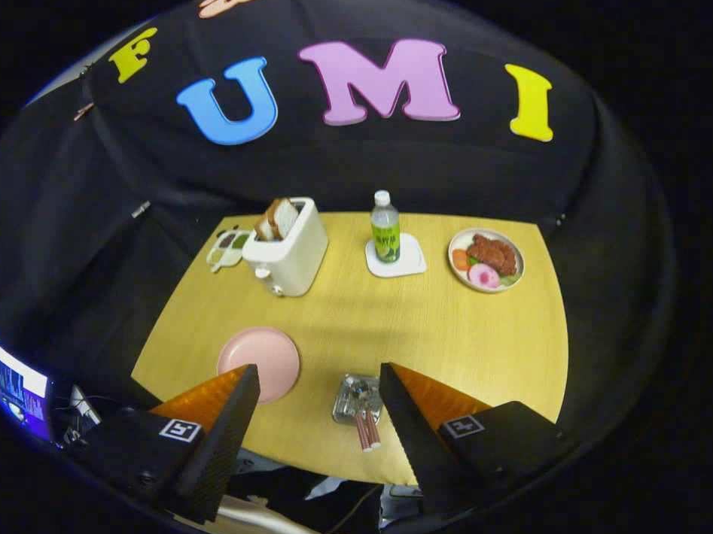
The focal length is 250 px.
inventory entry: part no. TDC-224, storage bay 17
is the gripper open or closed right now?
it's open
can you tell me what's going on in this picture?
a gripper with two fingers hovers over a wooden-looking table set with various kitchen and food items, with big colorful letters on a black backdrop behind it.
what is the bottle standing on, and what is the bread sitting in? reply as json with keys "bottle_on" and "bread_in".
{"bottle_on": "white coaster-like mat", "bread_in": "white toaster"}
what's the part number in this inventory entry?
TDC-224
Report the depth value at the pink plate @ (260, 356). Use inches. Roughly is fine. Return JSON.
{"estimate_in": 19}
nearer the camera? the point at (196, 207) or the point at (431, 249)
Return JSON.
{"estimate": "point at (431, 249)"}
